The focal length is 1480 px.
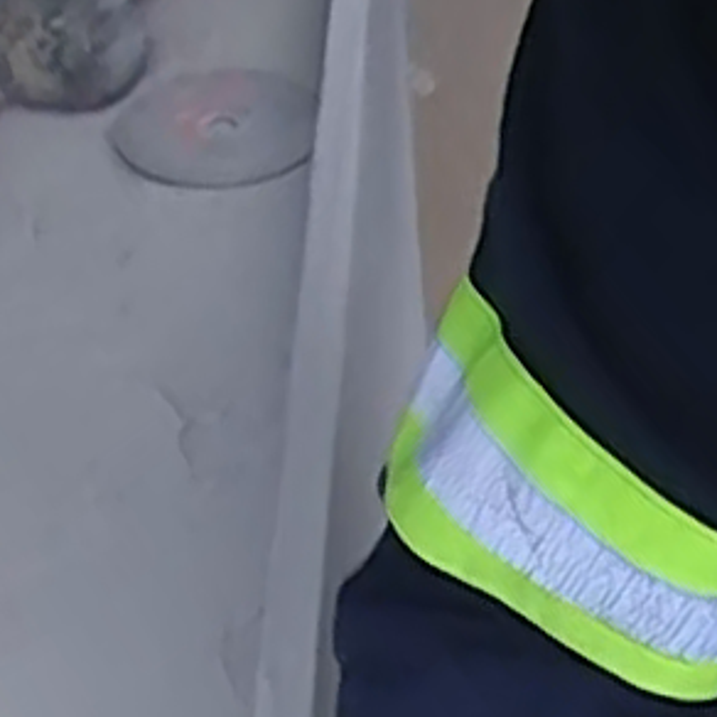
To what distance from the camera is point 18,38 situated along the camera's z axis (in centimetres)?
75.1

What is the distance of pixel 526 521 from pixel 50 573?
284 millimetres

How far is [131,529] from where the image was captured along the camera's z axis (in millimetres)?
547

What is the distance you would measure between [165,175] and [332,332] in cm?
18.9

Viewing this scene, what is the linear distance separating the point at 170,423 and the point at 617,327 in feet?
1.072

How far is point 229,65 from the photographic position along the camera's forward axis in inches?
31.63

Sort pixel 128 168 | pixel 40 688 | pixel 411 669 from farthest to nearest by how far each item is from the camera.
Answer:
pixel 128 168 → pixel 40 688 → pixel 411 669

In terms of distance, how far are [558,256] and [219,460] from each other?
0.292 metres

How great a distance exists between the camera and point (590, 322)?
290 millimetres

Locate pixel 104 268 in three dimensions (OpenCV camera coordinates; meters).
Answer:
(-0.115, -0.040, 0.671)

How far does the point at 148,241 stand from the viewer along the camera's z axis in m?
0.683

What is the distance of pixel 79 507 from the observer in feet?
1.829

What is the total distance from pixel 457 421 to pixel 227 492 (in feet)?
0.805

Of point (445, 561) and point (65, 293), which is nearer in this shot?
point (445, 561)

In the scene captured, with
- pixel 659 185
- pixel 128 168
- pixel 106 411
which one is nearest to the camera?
pixel 659 185

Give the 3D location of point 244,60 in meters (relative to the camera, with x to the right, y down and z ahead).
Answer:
(-0.062, -0.160, 0.807)

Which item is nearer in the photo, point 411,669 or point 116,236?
point 411,669

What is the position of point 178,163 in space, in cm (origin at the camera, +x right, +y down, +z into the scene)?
(-8.9, -9.6, 73.8)

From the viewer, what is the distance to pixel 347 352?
0.587m

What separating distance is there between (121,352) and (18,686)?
17.7 centimetres

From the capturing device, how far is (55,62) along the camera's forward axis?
2.460 ft

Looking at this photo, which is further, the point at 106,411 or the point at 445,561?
the point at 106,411

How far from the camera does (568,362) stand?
29.5cm
